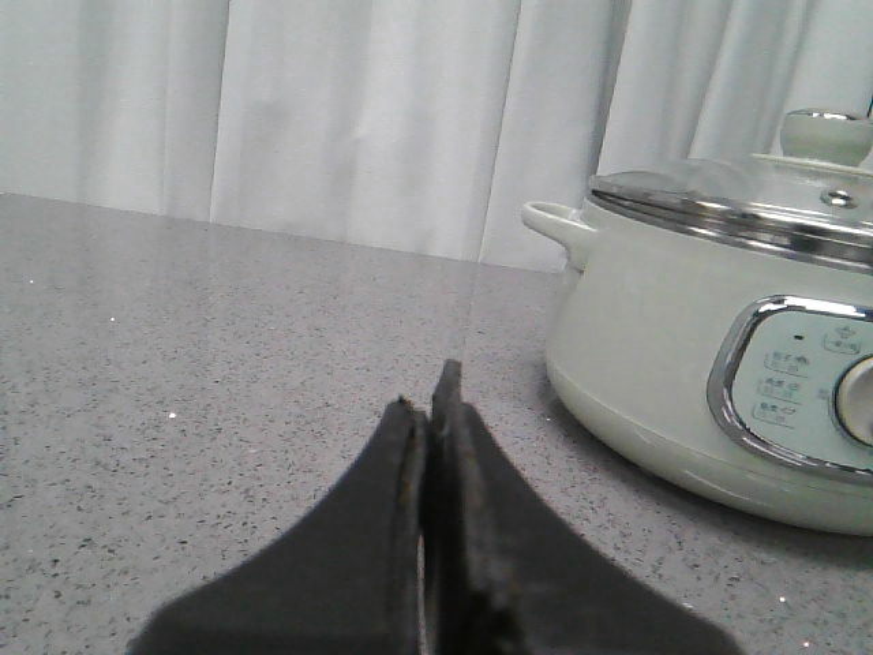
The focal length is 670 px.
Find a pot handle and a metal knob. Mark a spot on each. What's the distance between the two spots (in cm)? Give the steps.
Pot handle: at (555, 221), depth ≈ 37.1 cm
Metal knob: at (853, 389), depth ≈ 27.6 cm
Gap across the image ≈ 13.1 cm
Depth gap = 37.1 - 27.6 = 9.5 cm
Straight-line distance = √(gap across the image² + depth gap²) = √(13.1² + 9.5²) = 16.2 cm
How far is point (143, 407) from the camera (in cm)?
35.3
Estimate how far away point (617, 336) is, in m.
0.340
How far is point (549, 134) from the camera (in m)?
0.749
